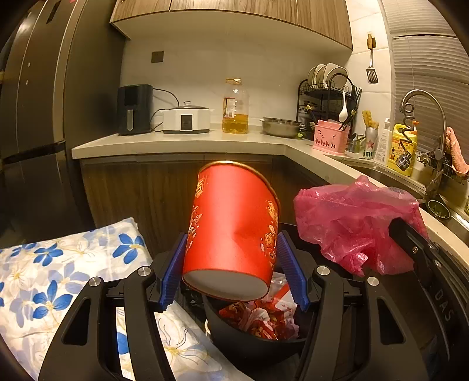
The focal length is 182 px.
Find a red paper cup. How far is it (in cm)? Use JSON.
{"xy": [231, 231], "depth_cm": 9.4}
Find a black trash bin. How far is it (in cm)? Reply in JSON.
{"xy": [249, 343], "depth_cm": 13.6}
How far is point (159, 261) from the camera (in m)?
0.080
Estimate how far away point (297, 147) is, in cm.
66.0
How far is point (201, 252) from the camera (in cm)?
8.8
